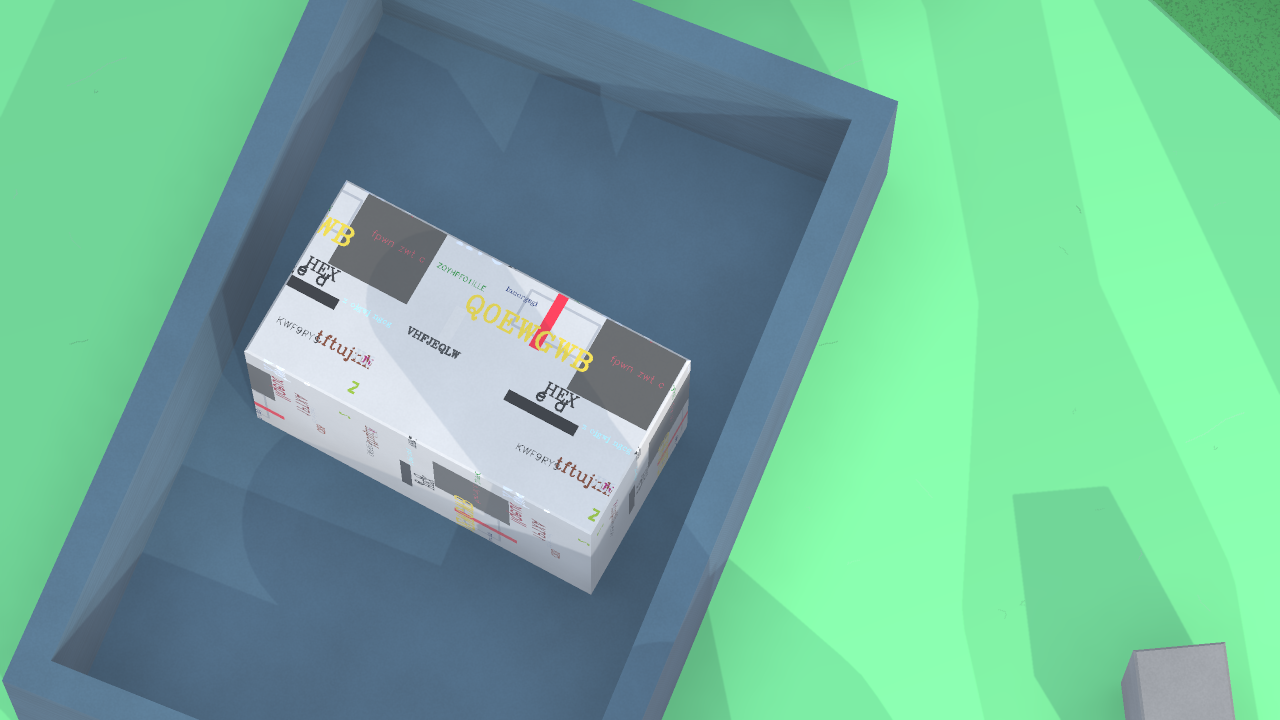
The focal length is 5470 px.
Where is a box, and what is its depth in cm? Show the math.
Position in the image: (468, 386)
Opposite edges: (283, 287), (653, 484)
Apparent size = sqrt((653 - 283)**2 + (484 - 287)**2) = 419 px
True size ~ 14.6 cm
Depth = focal length * true size / apparent size = 5470 * 14.6 / 419 = 190.6 cm
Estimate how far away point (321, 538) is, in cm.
189.0
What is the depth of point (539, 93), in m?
1.94
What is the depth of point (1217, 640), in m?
1.88
